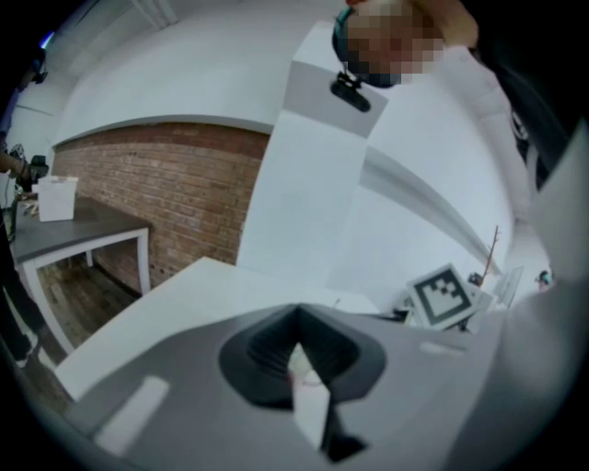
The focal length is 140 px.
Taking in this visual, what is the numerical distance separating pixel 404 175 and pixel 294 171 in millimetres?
675

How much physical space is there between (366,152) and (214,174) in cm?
82.0

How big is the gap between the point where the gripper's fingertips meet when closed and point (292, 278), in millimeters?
506

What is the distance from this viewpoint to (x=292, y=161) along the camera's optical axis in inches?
20.18

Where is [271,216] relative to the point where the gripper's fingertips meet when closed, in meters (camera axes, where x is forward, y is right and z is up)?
(0.433, -0.107, 0.126)

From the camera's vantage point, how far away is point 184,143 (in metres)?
0.607

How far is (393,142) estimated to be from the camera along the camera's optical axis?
0.557 meters

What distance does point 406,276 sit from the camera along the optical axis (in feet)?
2.911

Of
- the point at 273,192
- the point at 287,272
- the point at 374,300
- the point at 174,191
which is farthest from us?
the point at 374,300

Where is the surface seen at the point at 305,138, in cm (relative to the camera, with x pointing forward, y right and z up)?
(49.9, 3.7, 39.5)

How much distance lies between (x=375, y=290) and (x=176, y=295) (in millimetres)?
1091

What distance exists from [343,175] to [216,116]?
0.666m

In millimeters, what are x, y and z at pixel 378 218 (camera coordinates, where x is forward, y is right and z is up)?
(779, 510, 102)

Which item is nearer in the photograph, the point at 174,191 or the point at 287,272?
the point at 287,272

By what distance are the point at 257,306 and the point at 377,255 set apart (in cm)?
78.7

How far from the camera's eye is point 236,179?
26.92 inches

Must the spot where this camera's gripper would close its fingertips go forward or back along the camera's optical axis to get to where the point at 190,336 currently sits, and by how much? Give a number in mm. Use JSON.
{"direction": "back", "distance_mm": 64}

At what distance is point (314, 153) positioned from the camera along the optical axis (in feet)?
1.682

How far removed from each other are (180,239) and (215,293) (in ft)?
1.925

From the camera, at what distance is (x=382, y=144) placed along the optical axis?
55.3 centimetres

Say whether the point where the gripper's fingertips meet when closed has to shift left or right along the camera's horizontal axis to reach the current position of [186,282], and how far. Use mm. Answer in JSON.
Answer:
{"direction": "left", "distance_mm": 347}

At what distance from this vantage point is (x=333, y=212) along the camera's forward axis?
0.561 m

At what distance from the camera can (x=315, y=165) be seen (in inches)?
20.54

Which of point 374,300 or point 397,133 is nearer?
point 397,133

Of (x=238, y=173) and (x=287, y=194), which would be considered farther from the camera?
(x=238, y=173)

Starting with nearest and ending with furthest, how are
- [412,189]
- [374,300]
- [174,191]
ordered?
[174,191] < [412,189] < [374,300]

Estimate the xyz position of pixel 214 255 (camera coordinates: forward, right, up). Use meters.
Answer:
(0.740, -0.474, -0.119)
